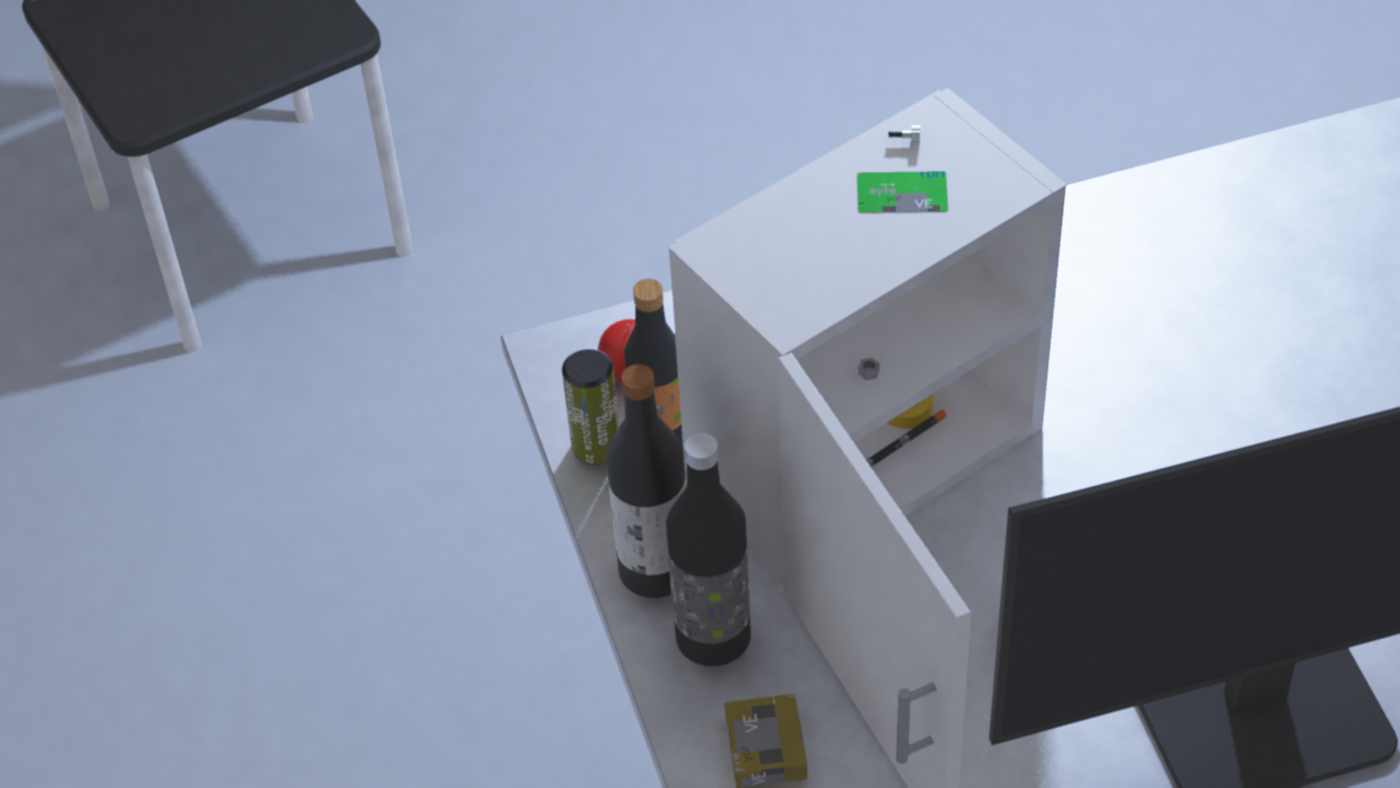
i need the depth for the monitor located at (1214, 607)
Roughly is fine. Roughly 2.3 meters
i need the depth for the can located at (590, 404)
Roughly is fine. Roughly 2.6 meters
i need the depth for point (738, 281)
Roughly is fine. Roughly 2.4 meters
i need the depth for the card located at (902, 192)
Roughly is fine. Roughly 2.4 meters
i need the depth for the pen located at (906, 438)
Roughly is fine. Roughly 2.7 meters
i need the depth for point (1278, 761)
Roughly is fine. Roughly 2.4 meters
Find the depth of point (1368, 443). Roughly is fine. Roughly 2.1 meters
